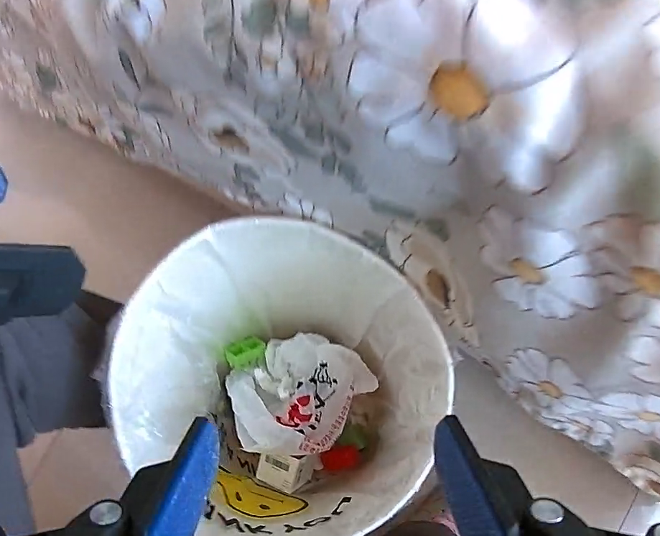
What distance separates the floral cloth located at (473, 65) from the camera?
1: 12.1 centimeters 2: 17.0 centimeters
1

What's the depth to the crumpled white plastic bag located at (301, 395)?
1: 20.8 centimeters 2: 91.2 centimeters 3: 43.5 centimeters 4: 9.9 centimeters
3

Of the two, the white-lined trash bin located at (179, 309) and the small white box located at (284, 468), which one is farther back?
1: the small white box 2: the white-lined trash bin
1

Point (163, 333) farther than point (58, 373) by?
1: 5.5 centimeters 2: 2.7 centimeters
1

